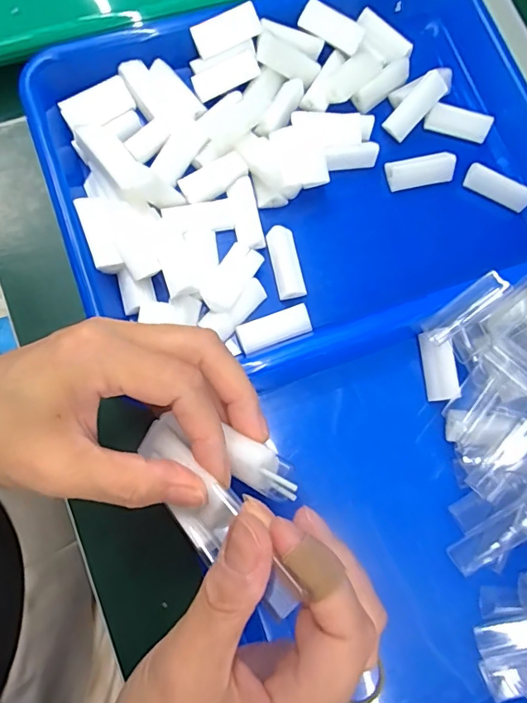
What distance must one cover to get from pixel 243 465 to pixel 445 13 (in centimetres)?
37.3

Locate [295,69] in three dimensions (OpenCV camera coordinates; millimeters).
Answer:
(23, -203, 335)

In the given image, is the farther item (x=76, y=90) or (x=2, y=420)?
(x=76, y=90)

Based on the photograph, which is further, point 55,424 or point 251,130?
point 251,130

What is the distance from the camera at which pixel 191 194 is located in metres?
0.309

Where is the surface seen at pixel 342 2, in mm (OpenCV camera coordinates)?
(59, -259, 343)

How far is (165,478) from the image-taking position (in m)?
0.193

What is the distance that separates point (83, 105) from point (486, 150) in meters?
0.285

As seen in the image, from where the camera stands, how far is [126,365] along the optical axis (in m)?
0.184

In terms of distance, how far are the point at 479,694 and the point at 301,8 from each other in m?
0.454

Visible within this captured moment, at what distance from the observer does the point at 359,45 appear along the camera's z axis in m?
0.327

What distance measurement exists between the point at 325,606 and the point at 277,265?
0.661 feet

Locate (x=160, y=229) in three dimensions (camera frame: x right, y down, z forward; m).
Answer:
(-0.066, -0.078, 0.302)

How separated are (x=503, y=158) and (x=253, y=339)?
23.3 centimetres

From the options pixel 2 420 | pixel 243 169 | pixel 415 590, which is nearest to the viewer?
pixel 2 420

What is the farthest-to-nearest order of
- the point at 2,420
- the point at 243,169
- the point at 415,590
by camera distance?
1. the point at 243,169
2. the point at 415,590
3. the point at 2,420

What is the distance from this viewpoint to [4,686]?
294mm

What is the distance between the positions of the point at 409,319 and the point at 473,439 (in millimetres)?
85

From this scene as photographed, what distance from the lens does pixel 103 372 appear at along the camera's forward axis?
181 mm

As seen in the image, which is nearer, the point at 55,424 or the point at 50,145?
the point at 55,424

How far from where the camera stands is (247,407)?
0.697ft

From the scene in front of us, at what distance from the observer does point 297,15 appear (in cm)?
32.9

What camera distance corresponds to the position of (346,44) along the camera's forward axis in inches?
12.89
